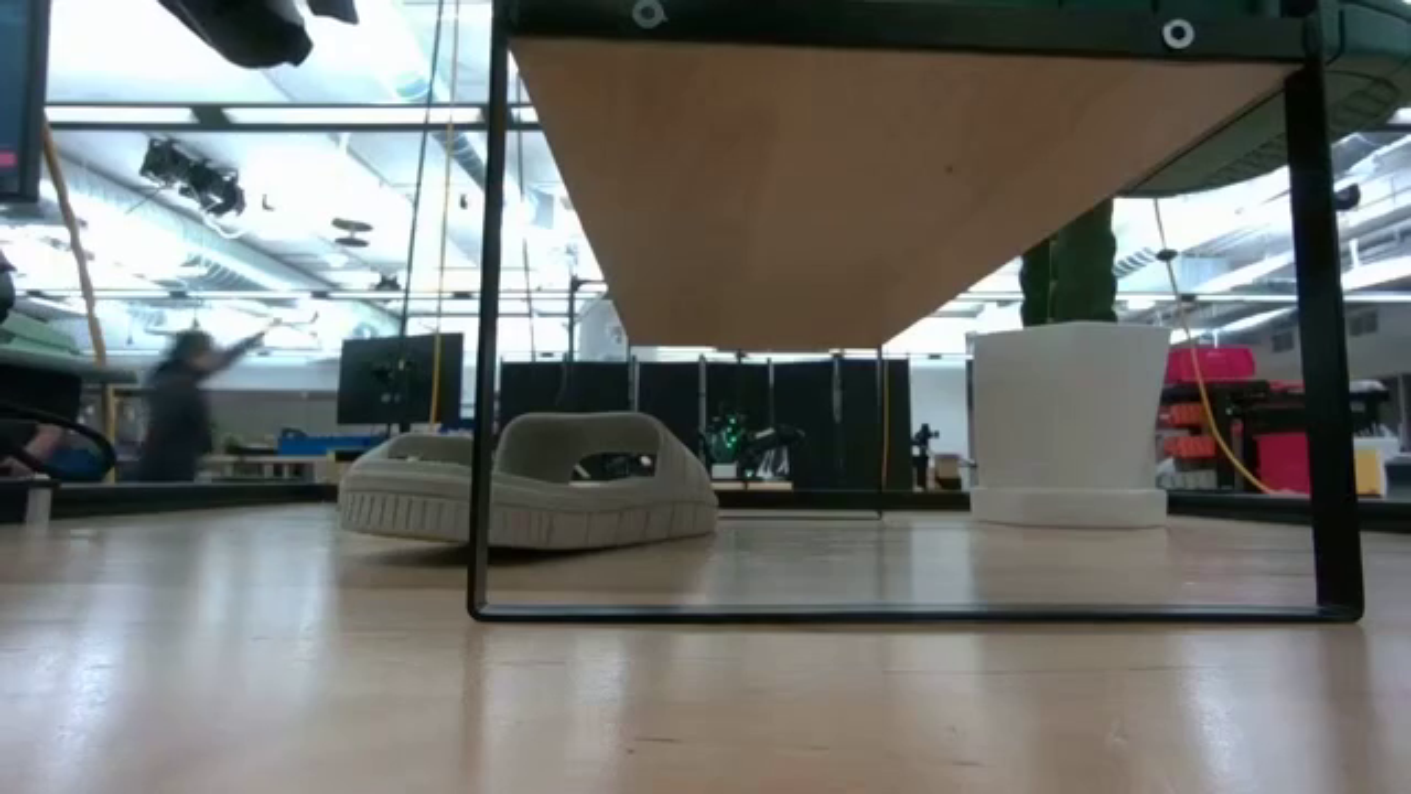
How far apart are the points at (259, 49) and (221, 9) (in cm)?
3.8
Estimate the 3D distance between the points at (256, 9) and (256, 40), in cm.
2.5
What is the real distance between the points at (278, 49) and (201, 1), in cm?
5.4
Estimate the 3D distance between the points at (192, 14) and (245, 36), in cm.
2.6
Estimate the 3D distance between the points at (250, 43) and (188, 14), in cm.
3.2
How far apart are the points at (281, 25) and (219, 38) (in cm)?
3.5
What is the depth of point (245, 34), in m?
0.423
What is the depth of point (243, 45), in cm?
43.2
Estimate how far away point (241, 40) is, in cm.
42.8
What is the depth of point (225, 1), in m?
0.403
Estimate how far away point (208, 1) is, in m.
0.396
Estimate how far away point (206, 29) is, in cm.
42.2
